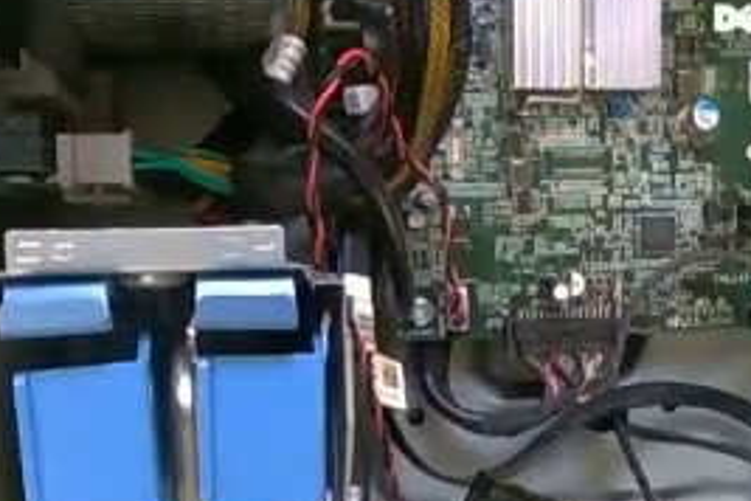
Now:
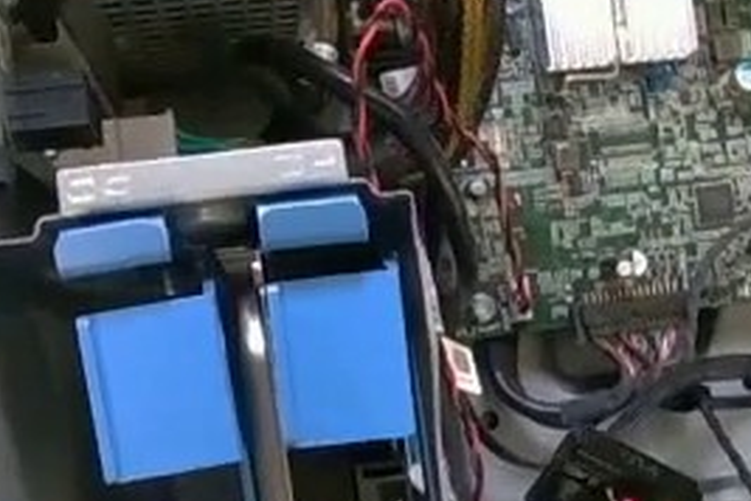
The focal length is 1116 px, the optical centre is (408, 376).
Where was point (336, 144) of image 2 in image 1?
[277, 229]
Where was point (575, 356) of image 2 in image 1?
[505, 364]
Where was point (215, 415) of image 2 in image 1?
[138, 472]
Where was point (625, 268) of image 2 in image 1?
[562, 291]
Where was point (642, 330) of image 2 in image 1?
[571, 351]
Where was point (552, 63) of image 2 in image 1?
[517, 80]
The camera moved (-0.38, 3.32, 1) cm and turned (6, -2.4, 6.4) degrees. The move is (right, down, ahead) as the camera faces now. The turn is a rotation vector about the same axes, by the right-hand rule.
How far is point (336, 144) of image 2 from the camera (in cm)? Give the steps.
Same point in image 1: (277, 229)
Lens distortion: small
Corrected for the turn = (277, 229) rotated by (-6, 2.4, -6.4) degrees = (316, 360)
Disparity in y = 360 − 144 = 216 px
Pixels from centre = 360 − 376 = -16 px
Depth = (focal length × move down − pixels from centre × move ahead) ÷ disparity = (1116 × 3.32 − (-16) × 1) ÷ 216 = (3705.12 − (-16)) ÷ 216 = 3721.12 ÷ 216 = 17.2 cm
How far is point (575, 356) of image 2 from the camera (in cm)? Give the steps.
Same point in image 1: (505, 364)
Lens distortion: small
Corrected for the turn = (505, 364) rotated by (-6, 2.4, -6.4) degrees = (557, 468)
Disparity in y = 468 − 356 = 112 px
Pixels from centre = 468 − 376 = 92 px
Depth = (focal length × move down − pixels from centre × move ahead) ÷ disparity = (1116 × 3.32 − 92 × 1) ÷ 112 = (3705.12 − 92) ÷ 112 = 3613.12 ÷ 112 = 32.3 cm
